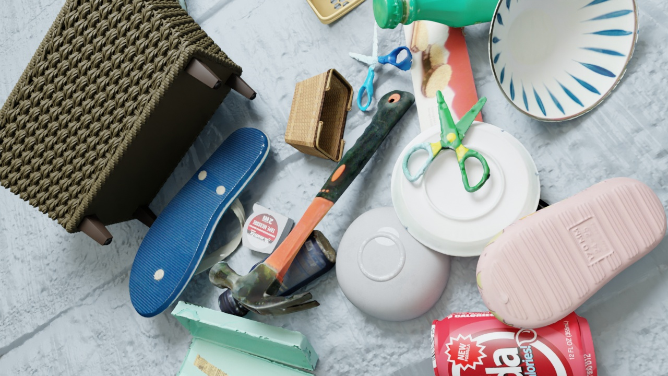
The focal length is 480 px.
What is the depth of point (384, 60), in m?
0.633
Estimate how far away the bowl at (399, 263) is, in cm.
54.8
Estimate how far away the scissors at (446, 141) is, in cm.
52.2
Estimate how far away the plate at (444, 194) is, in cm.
51.6
